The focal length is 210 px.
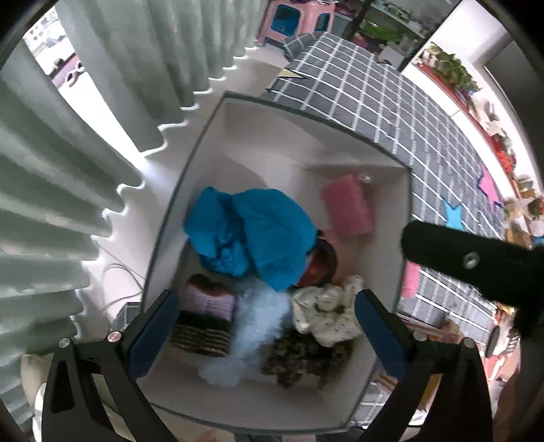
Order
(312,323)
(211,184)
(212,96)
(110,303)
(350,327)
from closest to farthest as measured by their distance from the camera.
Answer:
(350,327), (312,323), (211,184), (110,303), (212,96)

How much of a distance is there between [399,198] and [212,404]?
27.4cm

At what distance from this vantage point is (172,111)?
0.700 m

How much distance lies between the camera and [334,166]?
0.226 metres

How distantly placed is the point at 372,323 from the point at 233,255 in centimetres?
13.1

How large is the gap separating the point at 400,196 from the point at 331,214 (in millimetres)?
88

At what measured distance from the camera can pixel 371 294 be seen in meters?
0.093

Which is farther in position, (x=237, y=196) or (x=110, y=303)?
(x=110, y=303)

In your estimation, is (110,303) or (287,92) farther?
(110,303)

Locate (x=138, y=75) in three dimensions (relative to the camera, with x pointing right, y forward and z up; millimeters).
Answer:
(-410, 429, 501)

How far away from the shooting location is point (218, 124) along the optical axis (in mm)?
170

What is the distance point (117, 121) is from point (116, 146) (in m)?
0.127

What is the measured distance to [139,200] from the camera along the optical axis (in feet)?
2.431

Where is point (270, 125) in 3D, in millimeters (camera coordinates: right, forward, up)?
(3, 188, 105)

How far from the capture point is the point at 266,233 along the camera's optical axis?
0.526 feet

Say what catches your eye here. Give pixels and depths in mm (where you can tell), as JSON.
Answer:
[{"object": "open white box", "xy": [217, 142]}, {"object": "pink sponge", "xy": [347, 210], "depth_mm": 227}, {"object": "grey checked rug", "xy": [374, 98], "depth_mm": 298}, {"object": "crumpled blue cloth", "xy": [251, 234], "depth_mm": 161}, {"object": "cream dotted cloth", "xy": [326, 312], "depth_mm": 194}, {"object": "dark mottled cloth", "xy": [303, 357], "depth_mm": 181}]

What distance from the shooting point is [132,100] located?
0.465m

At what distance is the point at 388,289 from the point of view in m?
0.168
